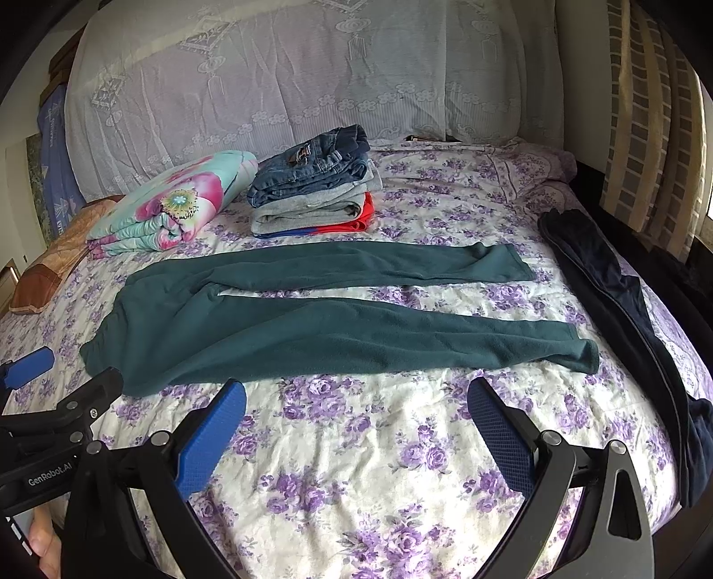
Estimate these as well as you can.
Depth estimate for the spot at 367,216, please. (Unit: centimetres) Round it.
54 cm, roughly.
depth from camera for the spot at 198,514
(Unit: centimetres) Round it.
Around 14 cm.
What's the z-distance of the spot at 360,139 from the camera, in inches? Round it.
The camera is 18 in from the spot at 360,139.
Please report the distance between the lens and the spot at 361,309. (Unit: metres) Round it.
0.31 m from the camera.
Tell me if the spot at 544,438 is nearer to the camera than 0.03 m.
No.
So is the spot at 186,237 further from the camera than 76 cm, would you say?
No.
